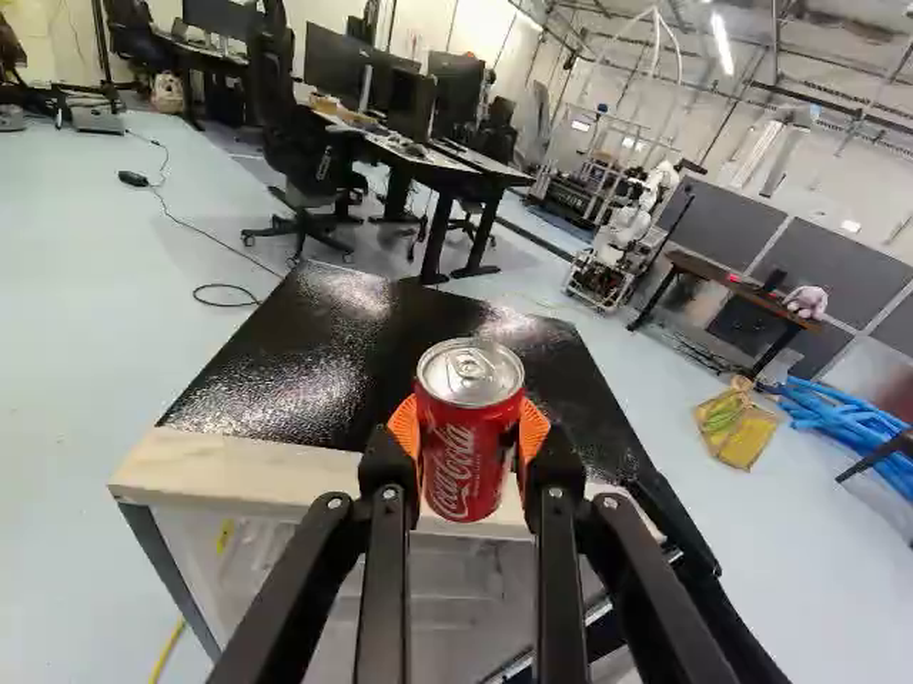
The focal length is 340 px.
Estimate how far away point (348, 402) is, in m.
0.33
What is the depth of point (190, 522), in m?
0.27
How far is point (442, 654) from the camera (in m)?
0.74
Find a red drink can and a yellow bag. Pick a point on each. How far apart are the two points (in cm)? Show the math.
Red drink can: pixel (464, 449), depth ≈ 13.1 cm
Yellow bag: pixel (736, 428), depth ≈ 176.7 cm
Difference across the image ≈ 143.7 cm
Depth difference = 176.7 − 13.1 = 163.6 cm
Straight-line distance = √(difference across the image² + depth difference²) = √(143.7² + 163.6²) = 217.7 cm
